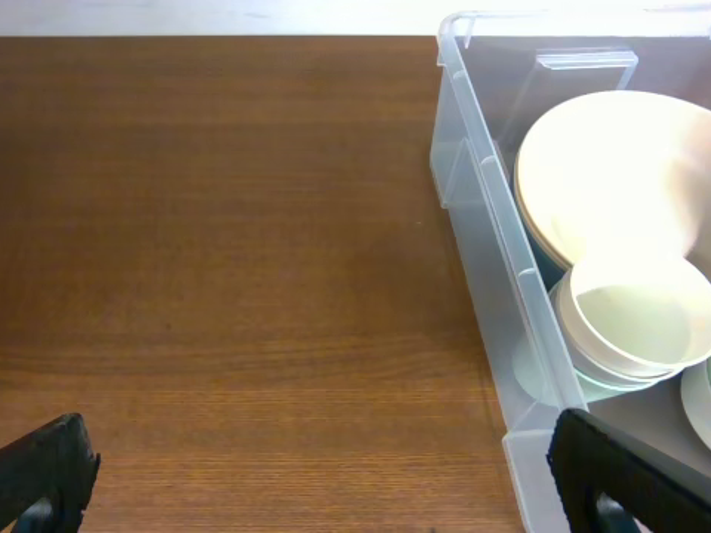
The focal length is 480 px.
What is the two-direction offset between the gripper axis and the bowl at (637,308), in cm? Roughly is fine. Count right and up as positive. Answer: (17, -6)
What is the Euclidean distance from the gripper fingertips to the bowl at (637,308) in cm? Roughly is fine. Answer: 24
